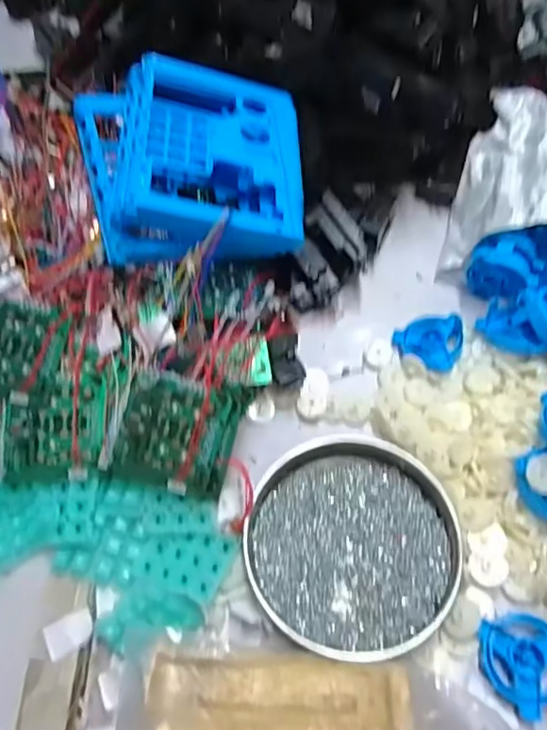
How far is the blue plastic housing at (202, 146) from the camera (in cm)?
41.7
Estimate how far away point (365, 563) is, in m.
0.350
